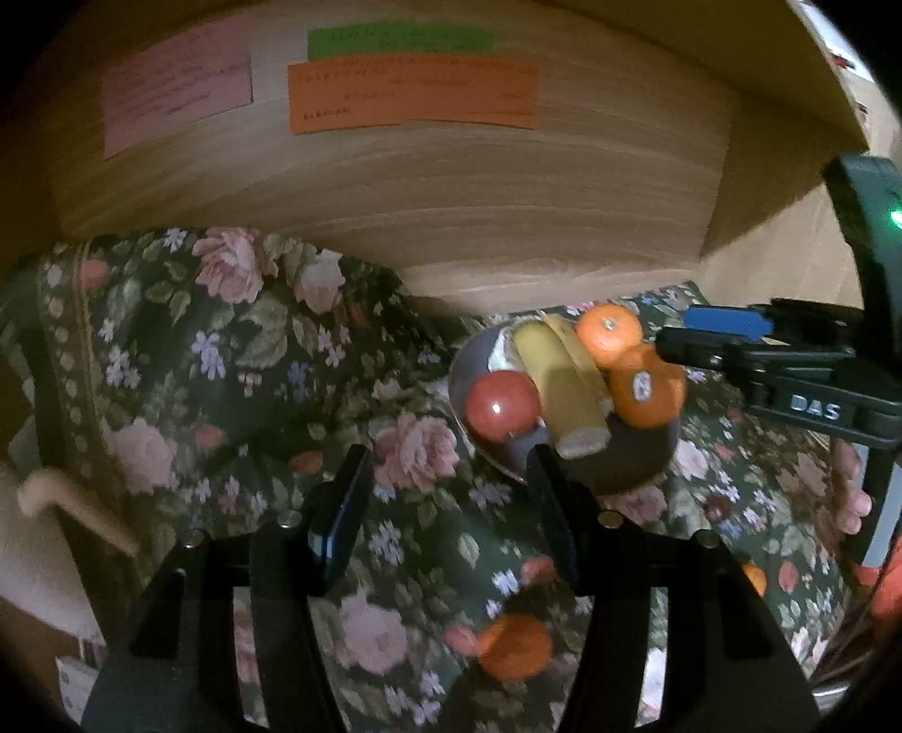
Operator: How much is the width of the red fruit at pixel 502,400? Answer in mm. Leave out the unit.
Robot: 46
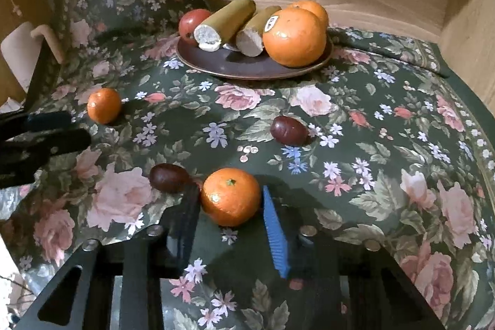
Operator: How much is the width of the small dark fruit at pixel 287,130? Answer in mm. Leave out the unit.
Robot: 19
